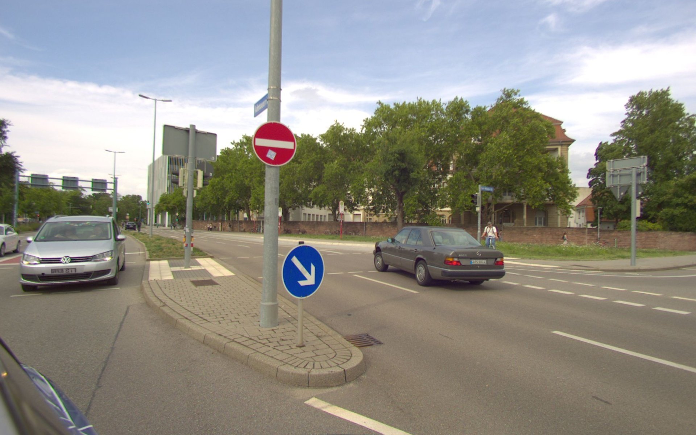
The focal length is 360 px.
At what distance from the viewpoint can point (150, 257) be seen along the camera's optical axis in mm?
14310

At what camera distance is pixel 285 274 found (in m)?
10.3

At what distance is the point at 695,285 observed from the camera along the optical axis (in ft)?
33.9

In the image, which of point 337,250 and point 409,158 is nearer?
point 337,250

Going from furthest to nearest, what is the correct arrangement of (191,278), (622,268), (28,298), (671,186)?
(671,186), (622,268), (191,278), (28,298)

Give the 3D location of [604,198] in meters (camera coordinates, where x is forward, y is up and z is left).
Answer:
(72.66, 3.44, -52.62)

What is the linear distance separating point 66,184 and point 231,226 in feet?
95.8

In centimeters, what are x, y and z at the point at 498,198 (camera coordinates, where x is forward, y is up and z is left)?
(4440, 208, -1918)

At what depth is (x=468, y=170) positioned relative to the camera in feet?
159

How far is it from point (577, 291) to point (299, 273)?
23.4 ft

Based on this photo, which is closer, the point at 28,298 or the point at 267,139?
the point at 267,139

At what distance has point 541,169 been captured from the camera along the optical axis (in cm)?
4145

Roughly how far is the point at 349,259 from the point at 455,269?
25.9 ft

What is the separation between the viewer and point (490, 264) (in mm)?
7430

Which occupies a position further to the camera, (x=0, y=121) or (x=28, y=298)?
(x=0, y=121)

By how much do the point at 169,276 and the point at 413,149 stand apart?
78.1ft

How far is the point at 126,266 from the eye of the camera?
12487mm

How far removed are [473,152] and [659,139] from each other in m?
26.6

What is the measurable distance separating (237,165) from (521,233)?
4747 cm

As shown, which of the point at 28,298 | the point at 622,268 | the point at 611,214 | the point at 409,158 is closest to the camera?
the point at 28,298

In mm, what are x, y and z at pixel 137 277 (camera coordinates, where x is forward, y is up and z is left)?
(9837, -1632, 5570)

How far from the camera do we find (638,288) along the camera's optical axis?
8.83 meters

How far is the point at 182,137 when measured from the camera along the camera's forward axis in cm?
1188
